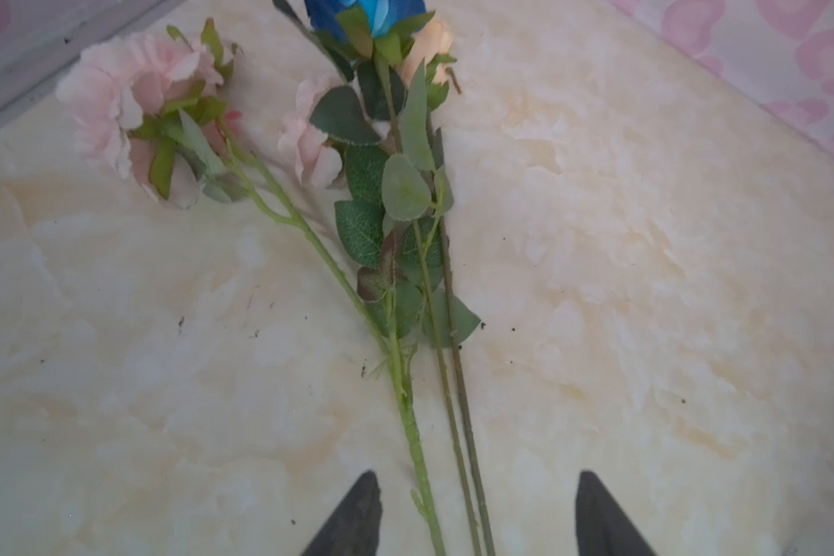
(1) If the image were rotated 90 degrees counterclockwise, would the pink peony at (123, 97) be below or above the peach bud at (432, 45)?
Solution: Below
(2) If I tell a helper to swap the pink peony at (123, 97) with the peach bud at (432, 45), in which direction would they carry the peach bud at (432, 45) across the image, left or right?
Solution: Left
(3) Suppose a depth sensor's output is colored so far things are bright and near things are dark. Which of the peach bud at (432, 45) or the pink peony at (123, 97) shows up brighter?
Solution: The peach bud
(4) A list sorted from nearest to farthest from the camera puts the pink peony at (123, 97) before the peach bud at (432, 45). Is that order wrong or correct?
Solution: Correct
